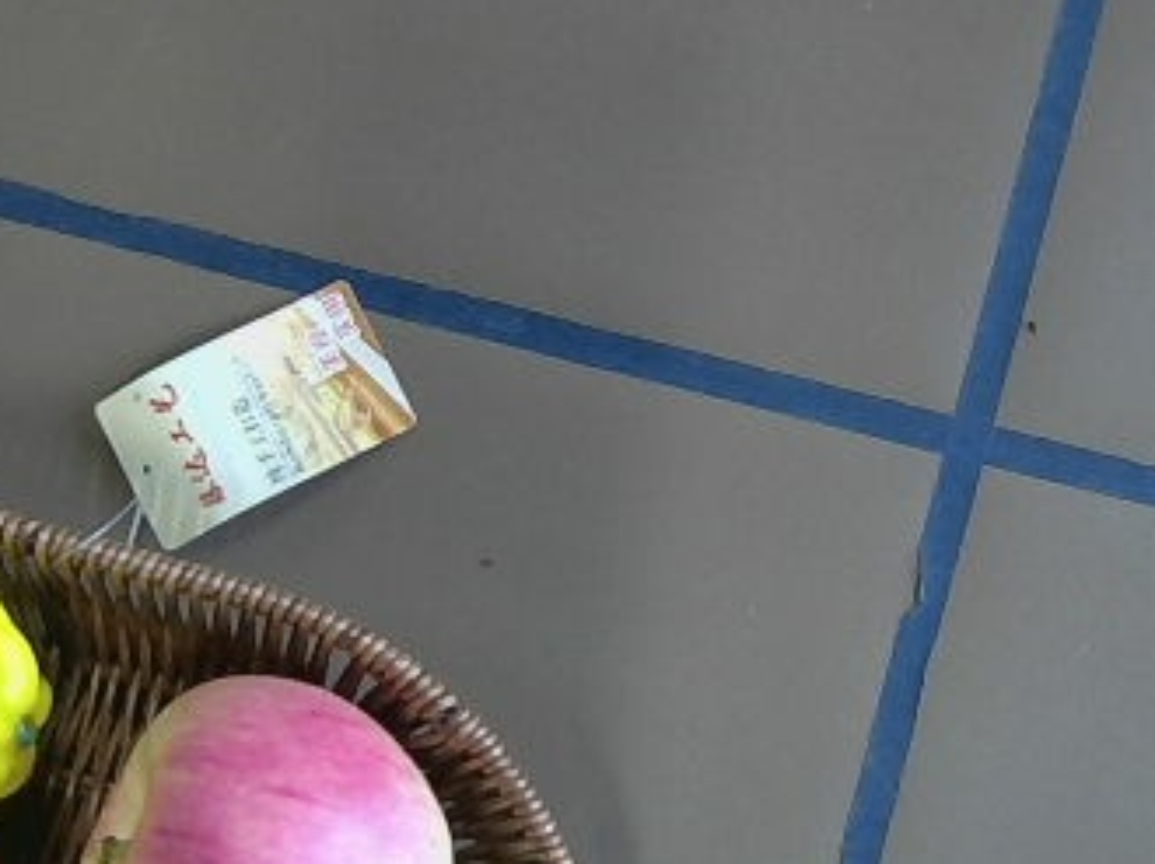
1. How far is the pink apple @ (264, 862) from where the picture was taken?
Roughly 32.7 cm.
2. Edge to edge, how wide is the paper tag?
The paper tag: about 4.1 cm.
3. So how long's the paper tag?
around 7.2 cm
4. How far is it from the pink apple @ (264, 862) over to the paper tag @ (274, 404)?
Around 12.5 cm, point to point.
